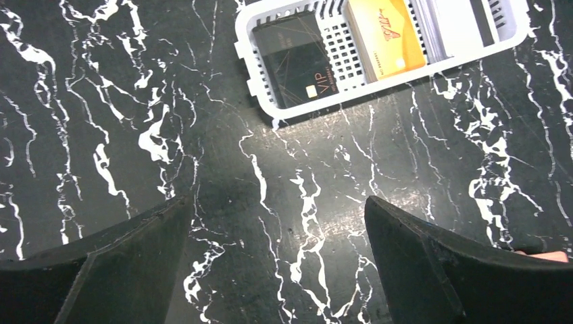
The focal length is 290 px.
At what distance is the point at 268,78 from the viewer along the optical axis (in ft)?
0.966

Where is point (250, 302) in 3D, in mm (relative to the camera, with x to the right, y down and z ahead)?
(-32, 142, 299)

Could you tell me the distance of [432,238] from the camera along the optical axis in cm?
8.6

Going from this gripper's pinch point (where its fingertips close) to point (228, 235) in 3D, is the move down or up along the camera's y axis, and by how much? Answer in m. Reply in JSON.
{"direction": "down", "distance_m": 0.054}

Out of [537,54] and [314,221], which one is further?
[537,54]

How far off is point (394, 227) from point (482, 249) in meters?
0.035

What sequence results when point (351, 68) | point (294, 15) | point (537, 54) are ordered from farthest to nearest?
1. point (537, 54)
2. point (351, 68)
3. point (294, 15)

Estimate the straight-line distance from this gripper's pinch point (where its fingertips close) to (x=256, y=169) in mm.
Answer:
151

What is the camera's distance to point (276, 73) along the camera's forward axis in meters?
0.279

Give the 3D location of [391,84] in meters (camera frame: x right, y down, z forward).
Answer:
(0.101, -0.073, 0.266)

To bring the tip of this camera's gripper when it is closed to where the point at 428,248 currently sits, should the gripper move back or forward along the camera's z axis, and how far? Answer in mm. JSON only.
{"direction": "back", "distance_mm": 64}

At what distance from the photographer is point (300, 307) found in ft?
0.994

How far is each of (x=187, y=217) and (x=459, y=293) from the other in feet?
0.386

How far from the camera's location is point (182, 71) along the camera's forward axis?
291 mm

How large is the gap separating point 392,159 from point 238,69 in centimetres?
18.6

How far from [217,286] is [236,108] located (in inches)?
7.16

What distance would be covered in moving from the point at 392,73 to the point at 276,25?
0.398 ft

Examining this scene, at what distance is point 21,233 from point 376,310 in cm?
36.6

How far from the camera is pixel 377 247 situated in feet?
0.429

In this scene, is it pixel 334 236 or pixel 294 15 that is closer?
pixel 294 15

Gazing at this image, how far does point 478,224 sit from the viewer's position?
12.57 inches

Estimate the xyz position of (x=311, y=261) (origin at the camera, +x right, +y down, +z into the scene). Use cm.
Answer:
(3.2, 10.1, 30.4)

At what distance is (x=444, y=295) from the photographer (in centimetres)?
7.7

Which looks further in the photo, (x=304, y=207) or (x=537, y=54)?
(x=537, y=54)

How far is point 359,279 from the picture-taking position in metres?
0.308

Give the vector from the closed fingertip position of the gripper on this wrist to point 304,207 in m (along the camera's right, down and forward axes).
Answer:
(0.026, 0.027, 0.153)

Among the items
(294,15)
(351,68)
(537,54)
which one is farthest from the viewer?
(537,54)
